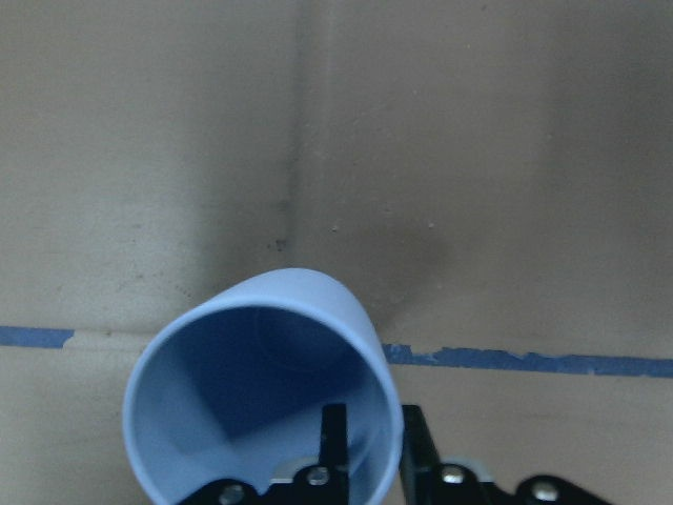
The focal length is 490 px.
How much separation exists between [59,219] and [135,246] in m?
0.037

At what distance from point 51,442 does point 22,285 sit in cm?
8.2

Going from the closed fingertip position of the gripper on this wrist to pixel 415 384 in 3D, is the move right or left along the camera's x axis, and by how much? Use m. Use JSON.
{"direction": "right", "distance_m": 0.026}

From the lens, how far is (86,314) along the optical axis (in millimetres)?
237

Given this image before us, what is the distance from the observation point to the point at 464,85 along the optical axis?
224 millimetres

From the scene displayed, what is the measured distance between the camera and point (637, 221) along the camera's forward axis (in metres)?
0.234

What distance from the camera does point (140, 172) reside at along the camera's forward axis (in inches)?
8.95

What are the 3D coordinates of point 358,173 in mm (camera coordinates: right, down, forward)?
(8, -37, 229)

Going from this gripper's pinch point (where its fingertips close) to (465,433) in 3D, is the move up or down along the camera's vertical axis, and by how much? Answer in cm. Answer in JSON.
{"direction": "down", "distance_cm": 3.5}

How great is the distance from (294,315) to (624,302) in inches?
6.37

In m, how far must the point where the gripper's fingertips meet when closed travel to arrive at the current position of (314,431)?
0.041

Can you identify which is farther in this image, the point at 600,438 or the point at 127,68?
the point at 600,438

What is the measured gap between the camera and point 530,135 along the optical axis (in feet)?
0.745

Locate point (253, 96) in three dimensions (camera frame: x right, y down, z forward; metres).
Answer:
(-0.040, -0.071, 0.223)

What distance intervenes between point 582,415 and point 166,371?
0.206 metres

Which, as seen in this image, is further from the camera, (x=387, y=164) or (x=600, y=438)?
(x=600, y=438)

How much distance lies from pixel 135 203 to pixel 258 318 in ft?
0.260

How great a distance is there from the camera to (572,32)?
0.724 feet

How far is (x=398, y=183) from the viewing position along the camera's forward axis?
23.0 cm

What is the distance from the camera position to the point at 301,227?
23.2cm

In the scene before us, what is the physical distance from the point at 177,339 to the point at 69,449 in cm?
14.0

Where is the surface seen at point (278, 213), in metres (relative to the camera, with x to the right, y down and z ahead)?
(-0.030, -0.018, 0.231)

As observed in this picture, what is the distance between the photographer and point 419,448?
134mm

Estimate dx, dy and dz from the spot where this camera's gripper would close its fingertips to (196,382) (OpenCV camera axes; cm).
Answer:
(-6.3, -1.2, 1.1)
